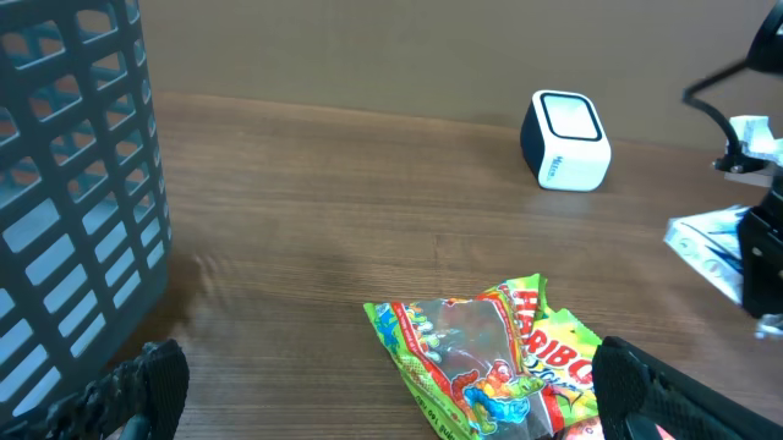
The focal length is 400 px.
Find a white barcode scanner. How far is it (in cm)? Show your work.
Pixel: (567, 150)
Edge pixels: (520, 138), (608, 143)
Size in pixels = sqrt((608 - 520)^2 + (143 - 138)^2) = 88 px
True size: about 11.1 cm
Distance = focal length * true size / size in pixels = 400 * 11.1 / 88 = 50.5 cm
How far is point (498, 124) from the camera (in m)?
0.641
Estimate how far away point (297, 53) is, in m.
0.568
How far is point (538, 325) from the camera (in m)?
0.314
